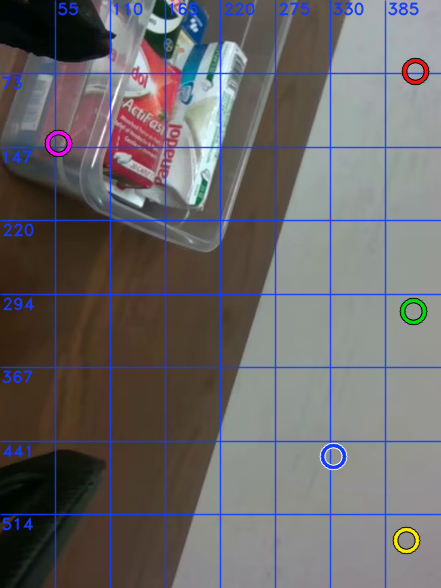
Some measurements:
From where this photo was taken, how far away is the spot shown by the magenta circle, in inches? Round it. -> 8
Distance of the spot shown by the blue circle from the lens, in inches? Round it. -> 22
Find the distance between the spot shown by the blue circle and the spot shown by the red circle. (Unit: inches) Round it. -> 22
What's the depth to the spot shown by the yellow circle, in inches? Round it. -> 20
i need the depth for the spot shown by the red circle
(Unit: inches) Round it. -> 22
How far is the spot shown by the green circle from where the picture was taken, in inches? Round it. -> 20
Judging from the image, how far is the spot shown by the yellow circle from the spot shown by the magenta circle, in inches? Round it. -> 22
